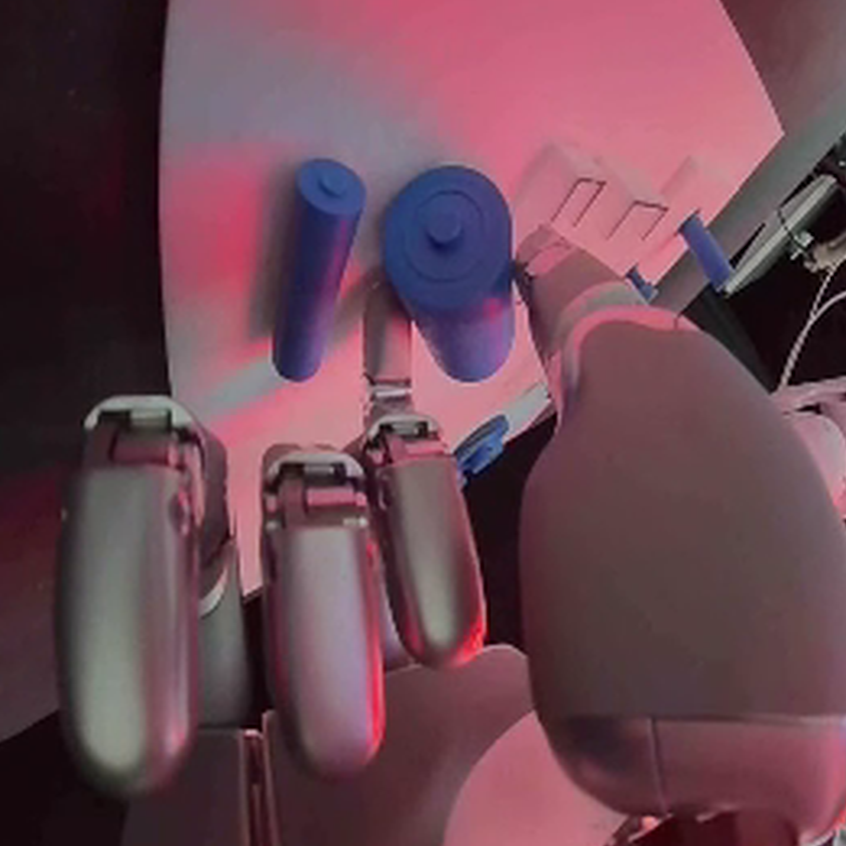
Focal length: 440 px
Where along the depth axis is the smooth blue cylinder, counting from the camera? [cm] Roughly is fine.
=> about 11 cm
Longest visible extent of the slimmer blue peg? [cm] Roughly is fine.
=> about 5 cm
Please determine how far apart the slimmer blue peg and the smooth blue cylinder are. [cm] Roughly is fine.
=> about 4 cm
